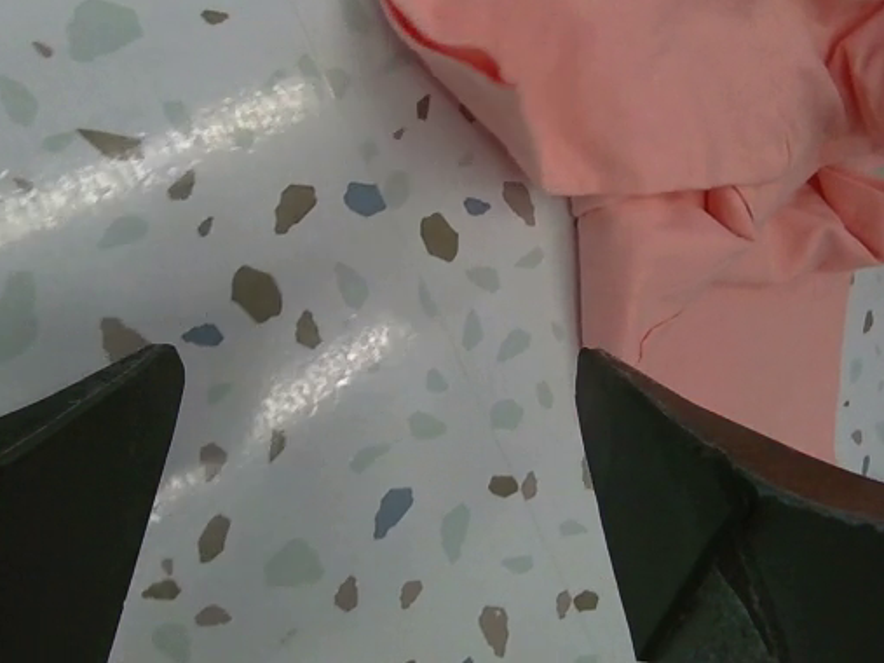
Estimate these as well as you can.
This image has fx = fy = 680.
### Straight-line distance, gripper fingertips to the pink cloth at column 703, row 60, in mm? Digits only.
182

